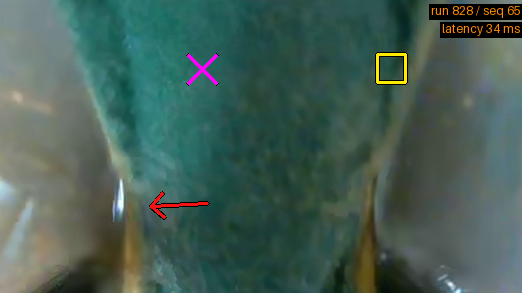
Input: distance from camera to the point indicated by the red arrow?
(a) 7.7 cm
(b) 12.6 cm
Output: a
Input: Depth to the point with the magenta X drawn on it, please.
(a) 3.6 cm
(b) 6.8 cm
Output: b
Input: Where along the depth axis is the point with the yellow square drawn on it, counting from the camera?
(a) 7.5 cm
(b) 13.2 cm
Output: a
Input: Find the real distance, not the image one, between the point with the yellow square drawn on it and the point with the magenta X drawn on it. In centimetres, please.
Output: 3.2 cm
